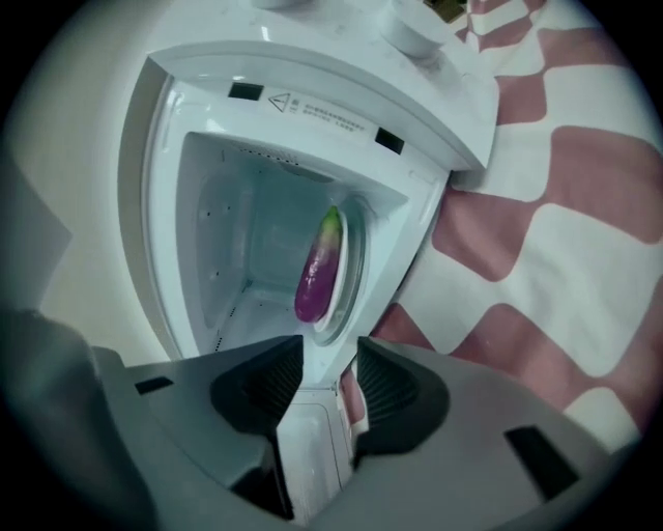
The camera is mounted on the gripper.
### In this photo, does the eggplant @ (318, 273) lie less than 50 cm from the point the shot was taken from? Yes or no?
yes

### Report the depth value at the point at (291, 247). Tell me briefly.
Close to 38.4 cm.

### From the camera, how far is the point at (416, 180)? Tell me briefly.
Around 10.9 cm.

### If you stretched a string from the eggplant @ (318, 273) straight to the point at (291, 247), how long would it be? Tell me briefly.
Close to 21.0 cm.

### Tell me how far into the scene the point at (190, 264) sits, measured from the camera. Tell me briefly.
Close to 12.2 cm.

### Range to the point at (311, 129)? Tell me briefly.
About 8.3 cm.

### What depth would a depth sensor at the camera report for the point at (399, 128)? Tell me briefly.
8.3 cm from the camera.

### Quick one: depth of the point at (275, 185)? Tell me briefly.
Approximately 31.3 cm.

